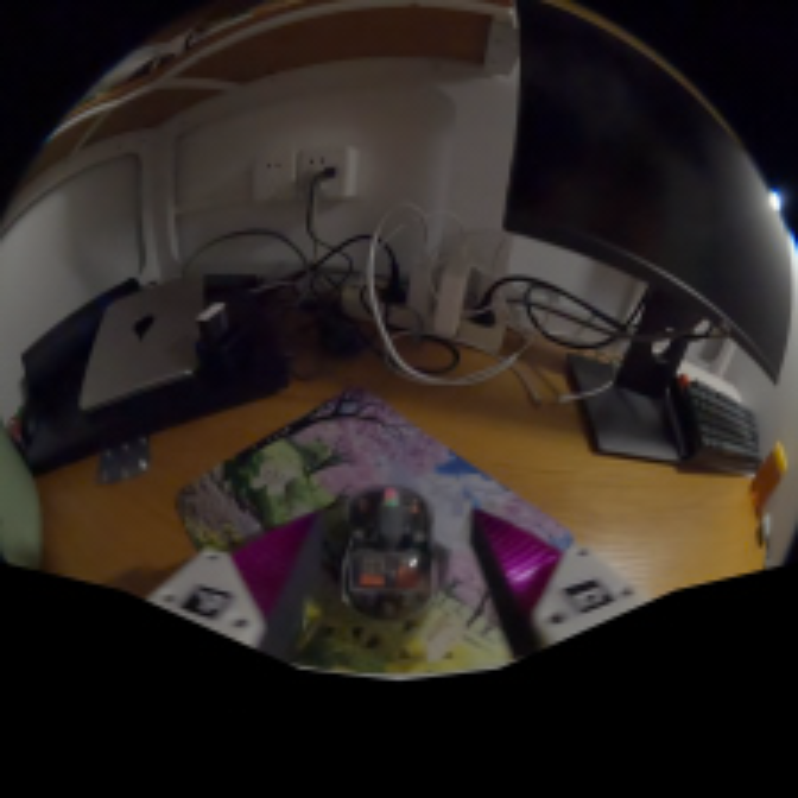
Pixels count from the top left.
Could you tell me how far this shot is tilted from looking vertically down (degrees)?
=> approximately 49°
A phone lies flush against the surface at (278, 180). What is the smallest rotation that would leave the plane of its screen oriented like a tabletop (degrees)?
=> approximately 89°
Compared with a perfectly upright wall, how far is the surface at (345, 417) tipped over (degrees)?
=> approximately 89°
